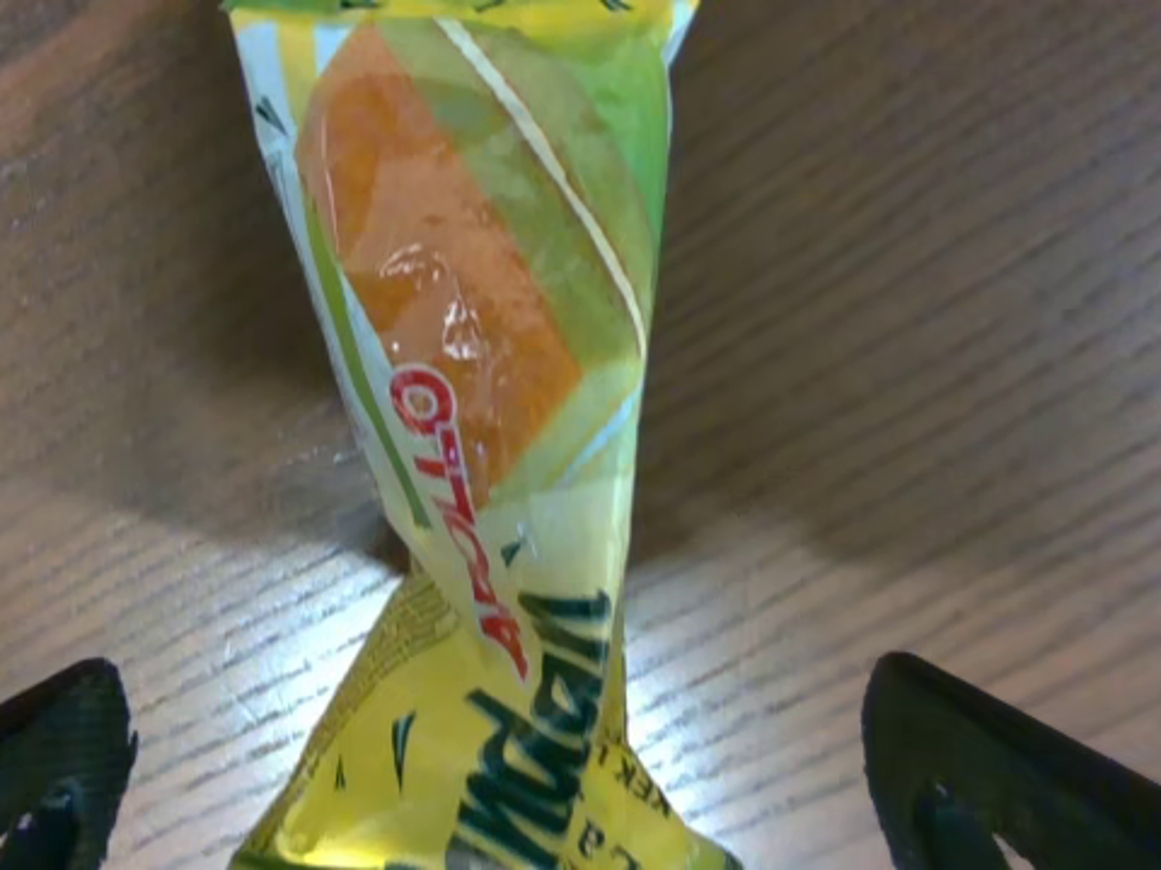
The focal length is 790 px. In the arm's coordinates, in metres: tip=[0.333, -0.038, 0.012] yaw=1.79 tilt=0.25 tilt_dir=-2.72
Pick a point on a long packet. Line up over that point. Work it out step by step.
Long packet: at (460, 117)
Going straight down, the gripper lands at: (482, 719)
Gap right in the picture ~ -0.001 m
Gap up in the picture ~ 0.067 m
Picture right, in the arm's axes = (cos(yaw), sin(yaw)) = (cos(1.79), sin(1.79)) = (-0.217, 0.976)
Picture up, in the arm's axes = (-sin(yaw), cos(yaw)) = (-0.976, -0.217)
Move = gap right * picture right + gap up * picture up = -0.001 * (-0.217, 0.976) + 0.067 * (-0.976, -0.217) = (-0.065, -0.016) m
New position = tip + move = (0.333, -0.038) + (-0.065, -0.016) = (0.268, -0.054) m
Distance to move = sqrt((-0.065)**2 + (-0.016)**2) = 0.067 m
Lined up to begin with (within 0.02 m)? 0.067 >= 0.02, so no
